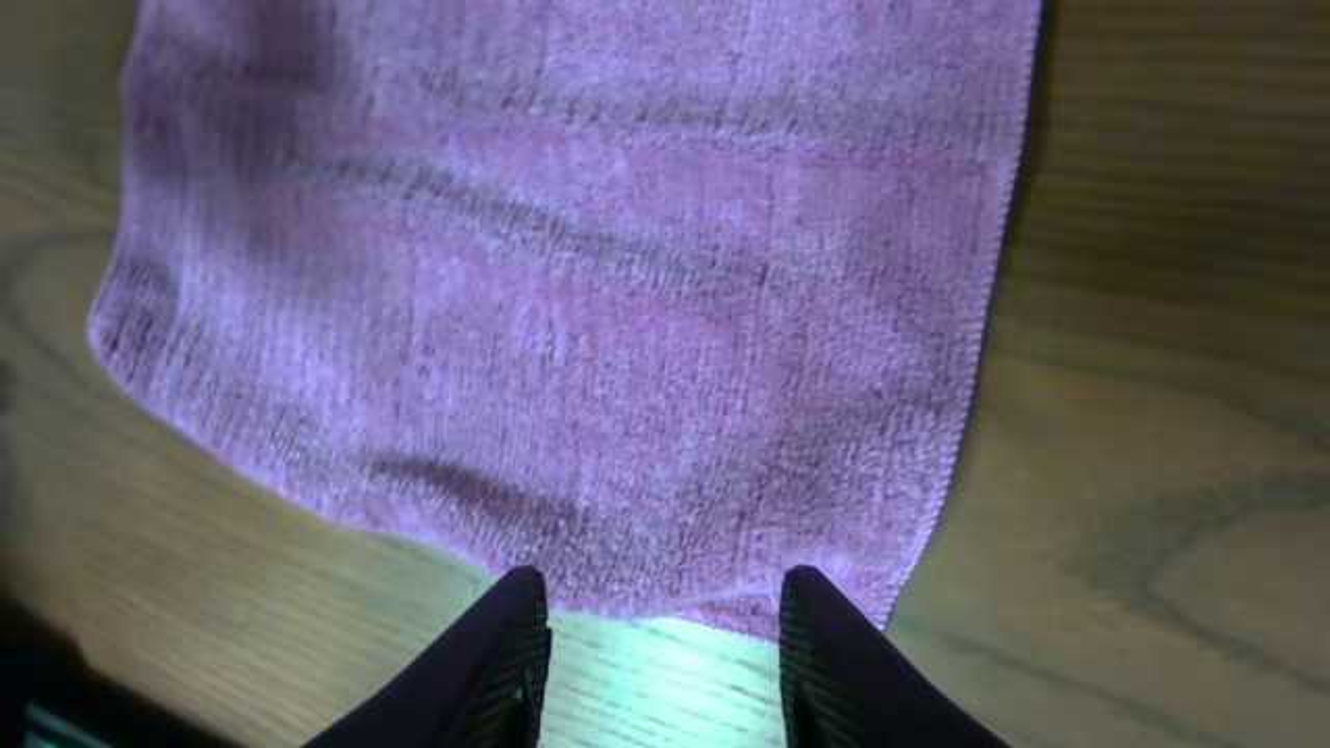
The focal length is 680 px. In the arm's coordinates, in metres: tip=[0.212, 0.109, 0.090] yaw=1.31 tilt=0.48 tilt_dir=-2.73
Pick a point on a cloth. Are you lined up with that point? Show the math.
Cloth: pixel (547, 283)
Spot straight below the gripper: (772, 475)
Offset right in the image ≈ -0.070 m
Offset up in the image ≈ 0.056 m
Image right, in the arm's axes = (cos(yaw), sin(yaw)) = (cos(1.31), sin(1.31)) = (0.258, 0.966)
Image up, in the arm's axes = (-sin(yaw), cos(yaw)) = (-0.966, 0.258)
Move = offset right × image right + offset up × image up = -0.070 × (0.258, 0.966) + 0.056 × (-0.966, 0.258) = (-0.072, -0.053) m
New position = tip + move = (0.212, 0.109) + (-0.072, -0.053) = (0.140, 0.056) m
Length of the move = √((-0.072)² + (-0.053)²) = 0.089 m
Lined up (within 0.02 m)? 0.089 ≥ 0.02, so no
